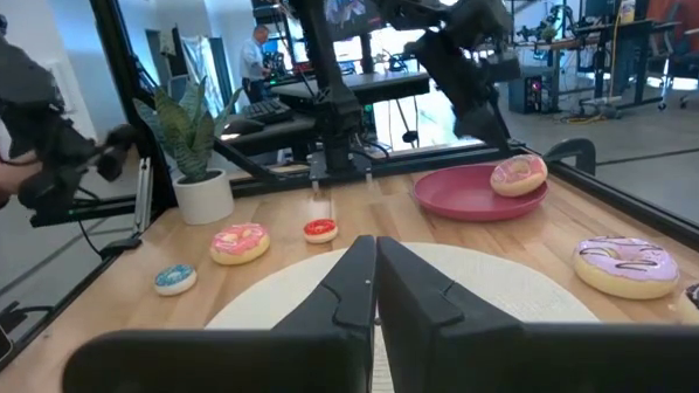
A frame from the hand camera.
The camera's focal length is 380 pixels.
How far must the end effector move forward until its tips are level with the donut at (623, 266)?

20.3 centimetres

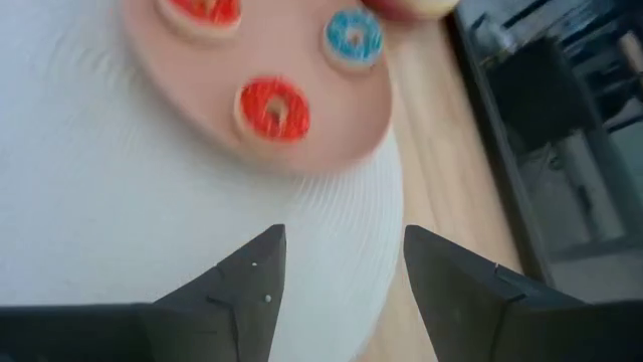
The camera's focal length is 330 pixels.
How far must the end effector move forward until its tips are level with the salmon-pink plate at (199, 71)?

10.6 centimetres

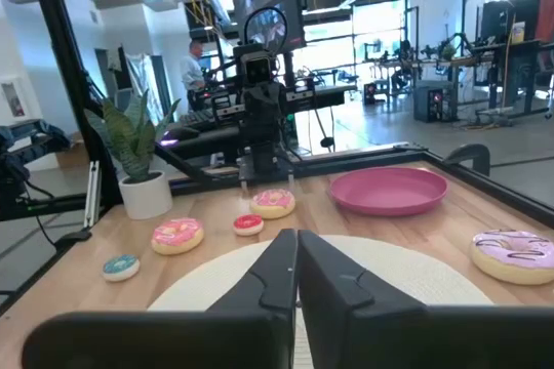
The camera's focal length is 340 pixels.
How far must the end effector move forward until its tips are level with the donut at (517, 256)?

20.1 centimetres

